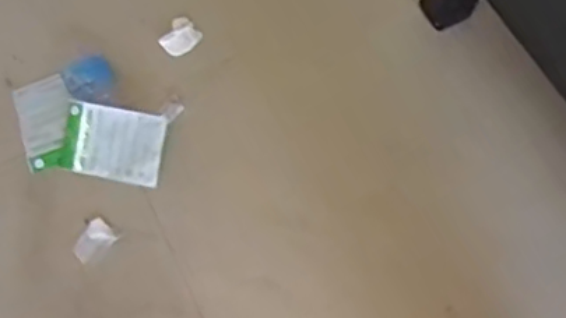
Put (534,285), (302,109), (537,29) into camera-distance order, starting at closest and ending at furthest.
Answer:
(537,29) < (534,285) < (302,109)

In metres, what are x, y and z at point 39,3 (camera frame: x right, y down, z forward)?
(-0.437, -0.280, 1.429)

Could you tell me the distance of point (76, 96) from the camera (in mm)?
1319

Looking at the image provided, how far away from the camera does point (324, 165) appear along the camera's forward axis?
1329 millimetres

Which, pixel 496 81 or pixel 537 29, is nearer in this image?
pixel 537 29

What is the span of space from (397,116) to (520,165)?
0.217 m

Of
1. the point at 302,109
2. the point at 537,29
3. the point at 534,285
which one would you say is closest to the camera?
the point at 537,29

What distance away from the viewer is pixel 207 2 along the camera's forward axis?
4.645 feet

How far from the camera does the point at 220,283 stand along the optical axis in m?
1.215

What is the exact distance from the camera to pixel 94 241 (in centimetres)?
123.2

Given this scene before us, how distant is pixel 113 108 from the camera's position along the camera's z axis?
4.203ft

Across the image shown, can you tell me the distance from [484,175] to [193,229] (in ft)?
1.568

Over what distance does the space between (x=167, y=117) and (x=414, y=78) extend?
42.3cm

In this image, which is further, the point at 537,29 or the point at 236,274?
the point at 236,274

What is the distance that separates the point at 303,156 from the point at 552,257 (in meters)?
0.426

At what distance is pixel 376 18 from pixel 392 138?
0.220m

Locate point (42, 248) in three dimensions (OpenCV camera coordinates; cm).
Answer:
(-37.6, 14.1, 122.9)

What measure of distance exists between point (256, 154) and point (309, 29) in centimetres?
24.7

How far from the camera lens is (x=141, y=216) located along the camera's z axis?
1.249 metres

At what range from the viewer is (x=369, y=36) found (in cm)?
138.7

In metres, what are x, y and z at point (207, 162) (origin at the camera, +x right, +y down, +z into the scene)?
(-0.126, 0.006, 1.316)

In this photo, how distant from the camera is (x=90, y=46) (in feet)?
4.538
